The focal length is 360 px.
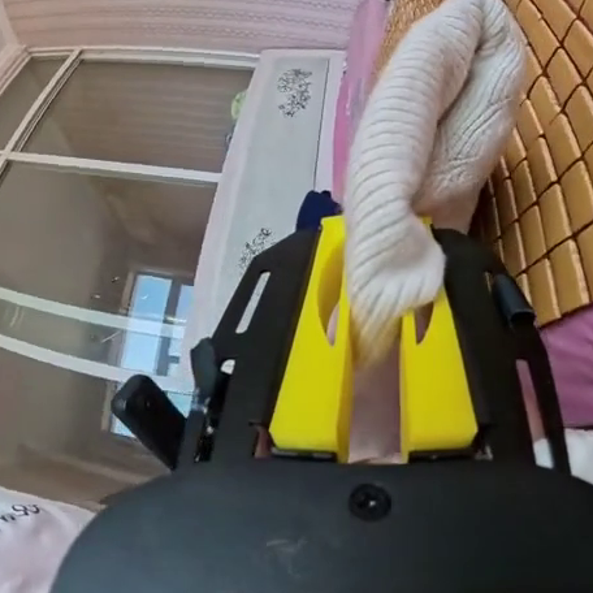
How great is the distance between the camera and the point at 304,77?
1.464 meters

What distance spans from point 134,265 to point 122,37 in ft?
4.200

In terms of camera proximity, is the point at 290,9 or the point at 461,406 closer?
the point at 461,406

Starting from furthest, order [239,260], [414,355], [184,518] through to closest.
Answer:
[239,260]
[414,355]
[184,518]

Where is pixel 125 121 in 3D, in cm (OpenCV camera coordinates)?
(-84.4, -76.7, 152.1)

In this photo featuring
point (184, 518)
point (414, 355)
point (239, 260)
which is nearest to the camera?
point (184, 518)

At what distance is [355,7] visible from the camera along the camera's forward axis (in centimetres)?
128.2

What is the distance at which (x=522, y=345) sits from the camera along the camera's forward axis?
2.78 inches

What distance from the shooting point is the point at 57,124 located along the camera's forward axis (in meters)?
1.531

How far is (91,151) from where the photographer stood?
1466mm

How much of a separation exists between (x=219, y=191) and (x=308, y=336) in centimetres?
130.4

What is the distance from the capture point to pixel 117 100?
1570 millimetres

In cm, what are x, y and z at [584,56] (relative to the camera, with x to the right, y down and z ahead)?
(13.7, -11.1, 11.2)

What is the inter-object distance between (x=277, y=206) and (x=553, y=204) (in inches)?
45.35

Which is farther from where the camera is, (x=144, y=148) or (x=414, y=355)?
(x=144, y=148)

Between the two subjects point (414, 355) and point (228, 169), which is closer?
point (414, 355)

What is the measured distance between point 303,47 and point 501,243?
180.4 centimetres

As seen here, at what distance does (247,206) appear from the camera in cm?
126.2

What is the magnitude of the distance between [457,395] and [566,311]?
0.386 feet

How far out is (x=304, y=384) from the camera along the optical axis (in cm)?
7.3

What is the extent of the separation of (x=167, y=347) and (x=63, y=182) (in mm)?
917

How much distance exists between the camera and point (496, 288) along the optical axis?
0.081m

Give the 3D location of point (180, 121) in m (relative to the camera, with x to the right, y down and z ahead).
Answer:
(-0.561, -0.761, 1.514)
